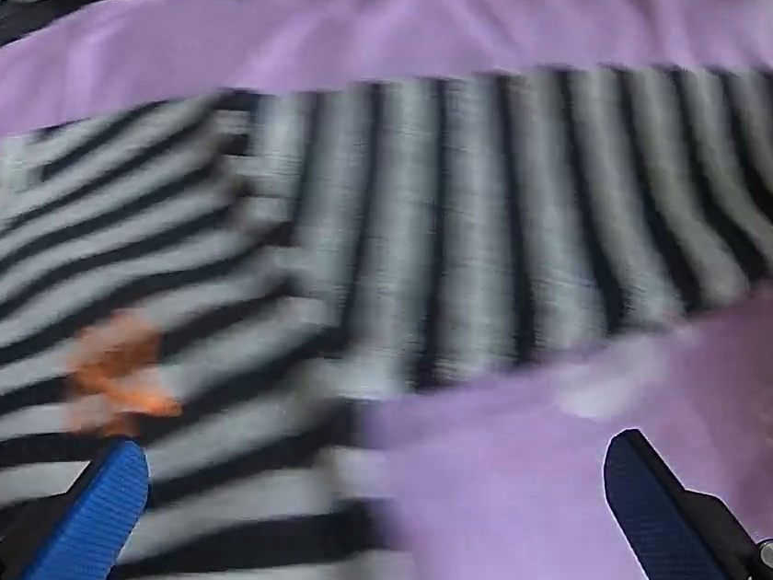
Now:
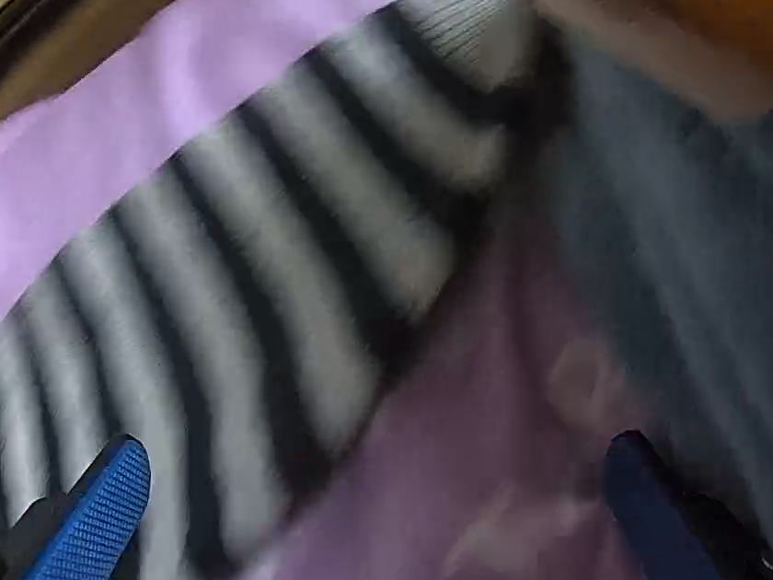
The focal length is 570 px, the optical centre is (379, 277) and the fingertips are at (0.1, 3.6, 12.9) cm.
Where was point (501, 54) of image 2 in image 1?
out of view
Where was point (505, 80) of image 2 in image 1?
out of view
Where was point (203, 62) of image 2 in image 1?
[689, 22]
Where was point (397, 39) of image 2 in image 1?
out of view
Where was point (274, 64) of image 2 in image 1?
[742, 62]
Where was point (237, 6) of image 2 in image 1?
[711, 0]
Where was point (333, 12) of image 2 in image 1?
out of view
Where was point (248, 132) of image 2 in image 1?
[722, 90]
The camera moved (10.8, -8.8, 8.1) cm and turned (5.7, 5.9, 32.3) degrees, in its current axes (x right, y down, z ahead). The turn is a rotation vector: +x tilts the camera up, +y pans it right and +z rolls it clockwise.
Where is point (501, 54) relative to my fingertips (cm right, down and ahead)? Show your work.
In image 1: out of view, so can't triangulate
Depth ≈ 13.9 cm
Right of the camera ≈ 3.2 cm
Down from the camera ≈ -5.8 cm
Offset = (right, down, depth) - fingertips = (3.2, -5.8, 13.9) - (0.1, 3.6, 12.9) = (3.1, -9.4, 1.0) cm
Between the fingers? no
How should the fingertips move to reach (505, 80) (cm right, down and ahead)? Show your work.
In image 1: out of view, so can't triangulate
Depth ≈ 13.5 cm
Right of the camera ≈ 3.2 cm
Down from the camera ≈ -5.0 cm
Offset = (right, down, depth) - fingertips = (3.2, -5.0, 13.5) - (0.1, 3.6, 12.9) = (3.1, -8.6, 0.6) cm
Between the fingers? no
